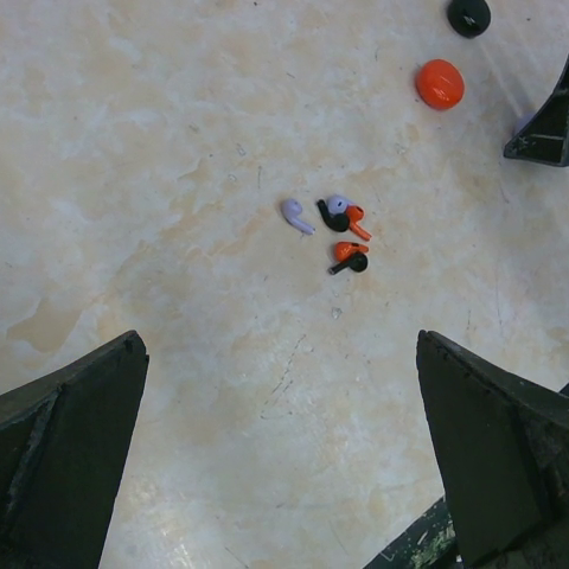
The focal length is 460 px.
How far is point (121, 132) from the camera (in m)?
0.327
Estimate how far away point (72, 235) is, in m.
0.299
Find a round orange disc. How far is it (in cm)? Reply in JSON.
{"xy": [440, 83], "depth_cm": 43.1}
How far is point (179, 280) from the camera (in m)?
0.318
